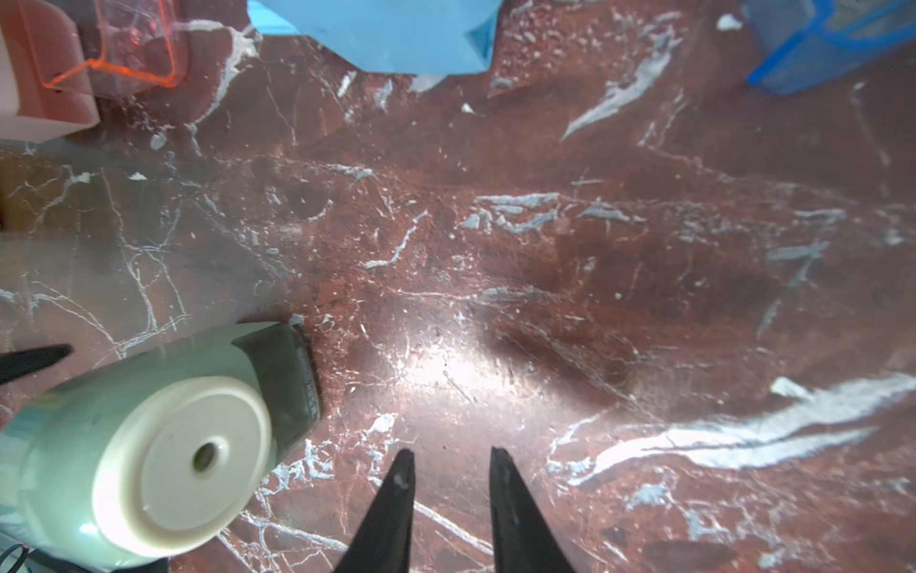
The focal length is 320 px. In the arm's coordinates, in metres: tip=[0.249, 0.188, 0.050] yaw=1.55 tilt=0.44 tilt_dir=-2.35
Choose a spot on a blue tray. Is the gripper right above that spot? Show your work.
Blue tray: at (818, 45)
Spot straight below the gripper: (485, 396)
Gap right in the picture ≈ 0.075 m
Gap up in the picture ≈ 0.101 m
Picture right, in the arm's axes = (cos(yaw), sin(yaw)) = (cos(1.55), sin(1.55)) = (0.021, 1.000)
Picture up, in the arm's axes = (-sin(yaw), cos(yaw)) = (-1.000, 0.021)
Move = gap right × picture right + gap up × picture up = 0.075 × (0.021, 1.000) + 0.101 × (-1.000, 0.021) = (-0.099, 0.077) m
Goal = tip + move = (0.249, 0.188) + (-0.099, 0.077) = (0.150, 0.265) m
Distance to move = √((-0.099)² + 0.077²) = 0.125 m
Lined up (within 0.02 m)? 0.125 ≥ 0.02, so no
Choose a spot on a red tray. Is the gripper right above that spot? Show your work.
Red tray: at (128, 45)
Spot straight below the gripper: (485, 396)
Gap right in the picture ≈ -0.186 m
Gap up in the picture ≈ 0.148 m
Picture right, in the arm's axes = (cos(yaw), sin(yaw)) = (cos(1.55), sin(1.55)) = (0.021, 1.000)
Picture up, in the arm's axes = (-sin(yaw), cos(yaw)) = (-1.000, 0.021)
Move = gap right × picture right + gap up × picture up = -0.186 × (0.021, 1.000) + 0.148 × (-1.000, 0.021) = (-0.152, -0.183) m
Goal = tip + move = (0.249, 0.188) + (-0.152, -0.183) = (0.097, 0.005) m
Distance to move = √((-0.152)² + (-0.183)²) = 0.238 m
Lined up (within 0.02 m)? 0.238 ≥ 0.02, so no
